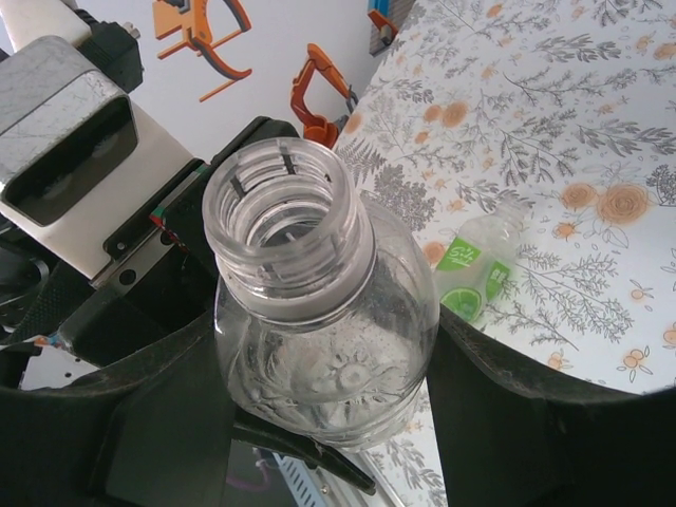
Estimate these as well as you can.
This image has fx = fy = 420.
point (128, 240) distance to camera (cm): 15.1
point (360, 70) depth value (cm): 80.4
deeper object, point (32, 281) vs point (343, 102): point (343, 102)
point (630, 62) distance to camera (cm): 42.8
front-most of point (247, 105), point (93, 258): point (93, 258)
